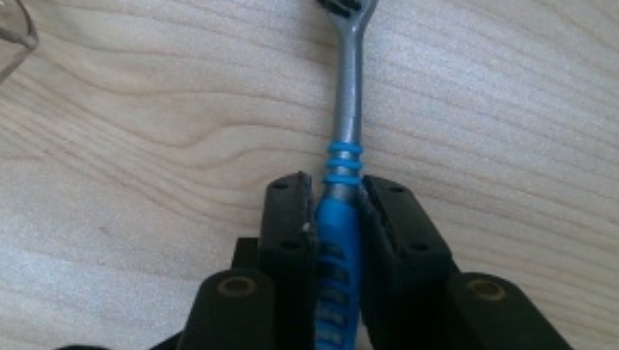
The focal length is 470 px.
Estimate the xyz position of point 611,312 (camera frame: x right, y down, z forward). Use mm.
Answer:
(77, 35, 120)

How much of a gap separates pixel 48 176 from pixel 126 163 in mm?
19

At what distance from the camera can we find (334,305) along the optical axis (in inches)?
3.57

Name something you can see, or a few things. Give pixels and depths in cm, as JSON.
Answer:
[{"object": "bench", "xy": [540, 102], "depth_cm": 11.9}, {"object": "blue-grey toothbrush", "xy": [347, 135], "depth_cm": 9.5}]

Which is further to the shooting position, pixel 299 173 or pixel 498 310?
pixel 299 173

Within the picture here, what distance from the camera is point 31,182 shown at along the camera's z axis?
112 mm

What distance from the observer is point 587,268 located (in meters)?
0.12

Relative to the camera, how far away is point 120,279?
0.371ft

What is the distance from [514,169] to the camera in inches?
4.67

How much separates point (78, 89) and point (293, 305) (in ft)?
0.25

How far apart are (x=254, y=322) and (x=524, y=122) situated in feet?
0.29

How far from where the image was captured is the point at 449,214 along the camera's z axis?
118mm

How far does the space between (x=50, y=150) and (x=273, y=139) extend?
0.178 feet

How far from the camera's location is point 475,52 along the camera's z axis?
0.12 m

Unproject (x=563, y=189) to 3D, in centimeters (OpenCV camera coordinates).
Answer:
(6.4, 0.4, 11.9)

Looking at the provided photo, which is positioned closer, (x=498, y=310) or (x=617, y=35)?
(x=498, y=310)

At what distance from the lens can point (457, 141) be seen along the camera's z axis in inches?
4.64
